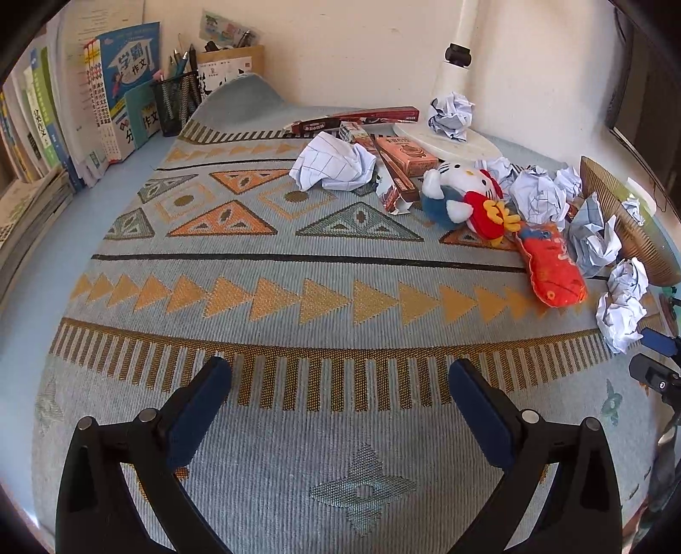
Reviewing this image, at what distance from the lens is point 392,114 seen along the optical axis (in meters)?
0.271

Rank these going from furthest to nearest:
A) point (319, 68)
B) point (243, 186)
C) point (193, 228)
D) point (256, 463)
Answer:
point (319, 68)
point (243, 186)
point (193, 228)
point (256, 463)

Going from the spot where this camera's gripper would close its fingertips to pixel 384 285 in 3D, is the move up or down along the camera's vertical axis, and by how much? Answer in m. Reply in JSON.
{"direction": "up", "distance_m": 0.034}

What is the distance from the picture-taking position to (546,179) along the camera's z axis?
161 millimetres

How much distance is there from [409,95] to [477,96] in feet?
0.403

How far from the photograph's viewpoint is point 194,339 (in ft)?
0.393

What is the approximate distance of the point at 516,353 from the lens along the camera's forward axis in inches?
4.96

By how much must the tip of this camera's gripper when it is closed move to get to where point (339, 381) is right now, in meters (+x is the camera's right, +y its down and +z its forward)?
(0.001, 0.010, -0.016)

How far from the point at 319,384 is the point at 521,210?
0.224 meters

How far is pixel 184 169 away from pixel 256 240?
0.155 m

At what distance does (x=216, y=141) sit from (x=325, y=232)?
0.726ft

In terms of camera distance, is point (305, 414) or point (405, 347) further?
point (405, 347)

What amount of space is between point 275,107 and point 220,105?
0.301 feet

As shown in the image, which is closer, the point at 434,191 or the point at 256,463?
the point at 256,463

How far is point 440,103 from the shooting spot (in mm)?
244

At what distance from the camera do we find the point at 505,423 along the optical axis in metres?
0.060

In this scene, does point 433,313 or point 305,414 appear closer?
point 305,414

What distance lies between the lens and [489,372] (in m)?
0.119

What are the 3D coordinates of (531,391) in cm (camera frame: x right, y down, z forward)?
(11.2, 6.2, 11.1)

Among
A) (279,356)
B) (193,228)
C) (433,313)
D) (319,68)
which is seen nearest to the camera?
(279,356)

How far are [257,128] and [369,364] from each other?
1.046 ft

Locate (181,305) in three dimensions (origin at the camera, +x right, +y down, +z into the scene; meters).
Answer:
(-0.089, 0.012, 0.131)

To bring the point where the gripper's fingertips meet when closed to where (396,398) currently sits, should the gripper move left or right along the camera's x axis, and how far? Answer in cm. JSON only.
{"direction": "right", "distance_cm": 2.8}

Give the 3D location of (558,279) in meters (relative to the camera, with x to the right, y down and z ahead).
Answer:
(0.157, -0.003, 0.137)

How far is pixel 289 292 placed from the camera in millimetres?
142

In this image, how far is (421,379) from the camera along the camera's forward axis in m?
0.117

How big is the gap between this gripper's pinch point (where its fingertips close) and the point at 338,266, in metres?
0.052
